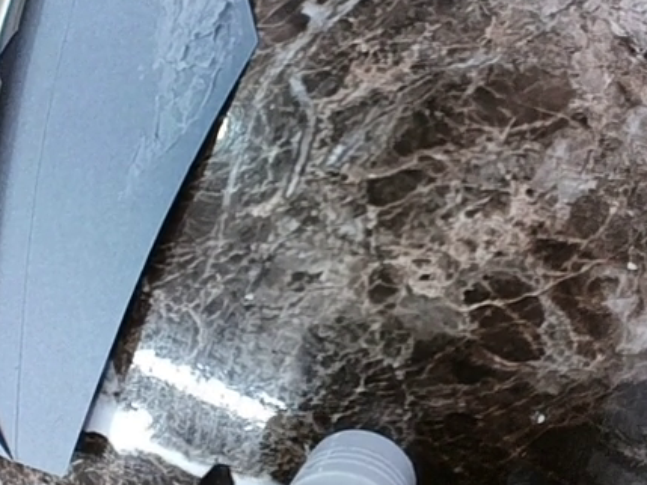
- Please verify whether the lens is less than 0.13 m from point column 505, row 359.
- yes
- What is the depth value of point column 154, row 61 (m)?
- 0.113 m
- I'd like to know the distance between point column 183, row 458 and point column 560, row 68. Measure in m.
- 0.120 m
- Measure point column 569, row 265 to point column 555, row 329, straight line. Measure in m.
- 0.013 m
- How much distance lies between point column 373, row 377 and point column 505, row 359, point to point (m)?
- 0.027 m
- Distance of point column 569, row 265 from the lens (m)?
- 0.093 m
